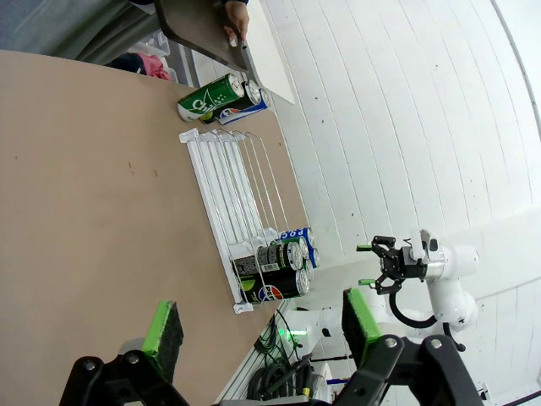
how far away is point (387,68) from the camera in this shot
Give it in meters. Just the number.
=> 1.46
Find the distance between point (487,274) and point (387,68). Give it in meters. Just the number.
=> 1.33
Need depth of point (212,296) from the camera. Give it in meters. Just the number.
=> 0.55
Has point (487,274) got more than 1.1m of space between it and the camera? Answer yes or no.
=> yes
